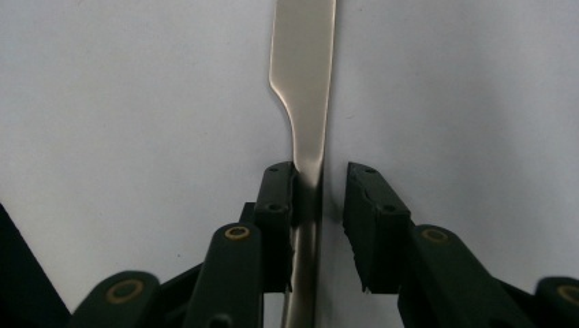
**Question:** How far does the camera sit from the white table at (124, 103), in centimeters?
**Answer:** Depth: 10.6 cm.

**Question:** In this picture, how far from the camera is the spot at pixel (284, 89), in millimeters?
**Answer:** About 104 mm from the camera.

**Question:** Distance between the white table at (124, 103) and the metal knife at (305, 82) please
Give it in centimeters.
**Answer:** Somewhere around 6.5 cm.

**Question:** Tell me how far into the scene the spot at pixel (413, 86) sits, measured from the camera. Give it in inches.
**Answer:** It's 4.0 in away.

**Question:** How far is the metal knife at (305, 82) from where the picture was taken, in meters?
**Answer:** 0.103 m or so.

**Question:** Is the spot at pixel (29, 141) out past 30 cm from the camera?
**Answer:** no

